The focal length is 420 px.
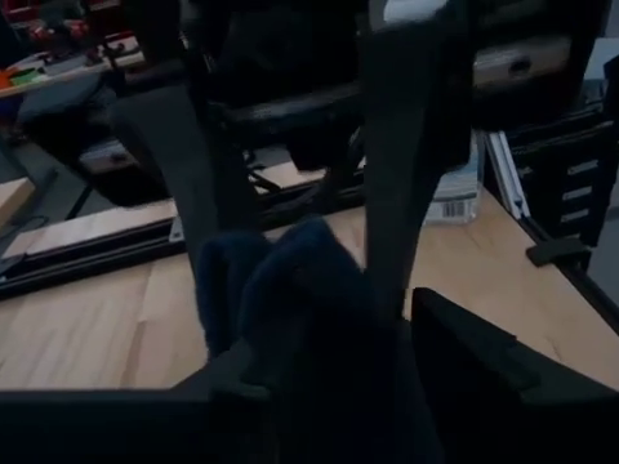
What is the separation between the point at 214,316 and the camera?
0.350ft

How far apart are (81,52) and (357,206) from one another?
96.45 inches

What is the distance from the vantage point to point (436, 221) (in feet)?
1.68

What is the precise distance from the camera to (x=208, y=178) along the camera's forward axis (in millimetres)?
122

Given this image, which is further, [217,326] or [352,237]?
[352,237]

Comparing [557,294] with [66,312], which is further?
[66,312]

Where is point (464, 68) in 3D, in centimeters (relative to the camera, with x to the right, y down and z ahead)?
(4.2, -4.4, 10.9)

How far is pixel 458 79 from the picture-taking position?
0.363 ft

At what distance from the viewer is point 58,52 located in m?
2.48

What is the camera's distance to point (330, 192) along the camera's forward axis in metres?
0.59

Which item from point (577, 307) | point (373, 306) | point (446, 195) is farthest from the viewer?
point (446, 195)

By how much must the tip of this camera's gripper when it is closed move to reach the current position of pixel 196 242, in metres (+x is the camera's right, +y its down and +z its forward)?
(-0.048, -0.017, 0.009)

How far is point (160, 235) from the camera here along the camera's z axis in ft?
2.09

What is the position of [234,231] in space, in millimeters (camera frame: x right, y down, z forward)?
(-22, 0, 127)

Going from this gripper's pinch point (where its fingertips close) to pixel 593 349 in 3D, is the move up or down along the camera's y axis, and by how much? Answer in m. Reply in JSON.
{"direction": "down", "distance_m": 0.083}

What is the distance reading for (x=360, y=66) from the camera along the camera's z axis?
4.30 inches

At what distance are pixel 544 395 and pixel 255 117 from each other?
0.388 ft

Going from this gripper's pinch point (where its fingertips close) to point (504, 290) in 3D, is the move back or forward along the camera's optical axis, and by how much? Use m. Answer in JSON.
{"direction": "forward", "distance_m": 0.309}

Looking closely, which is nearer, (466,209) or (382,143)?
(382,143)

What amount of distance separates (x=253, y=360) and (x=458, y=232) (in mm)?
477

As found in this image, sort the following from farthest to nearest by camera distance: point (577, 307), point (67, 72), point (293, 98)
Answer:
1. point (67, 72)
2. point (577, 307)
3. point (293, 98)

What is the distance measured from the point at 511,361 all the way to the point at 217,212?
0.08 meters

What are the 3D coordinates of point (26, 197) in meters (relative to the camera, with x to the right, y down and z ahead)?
(-0.557, -0.067, 0.854)

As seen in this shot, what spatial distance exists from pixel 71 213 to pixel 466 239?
2.74 meters

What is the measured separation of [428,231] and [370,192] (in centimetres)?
43.2

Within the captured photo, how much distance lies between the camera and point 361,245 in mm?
527

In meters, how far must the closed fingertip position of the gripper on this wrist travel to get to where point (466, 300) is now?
0.35
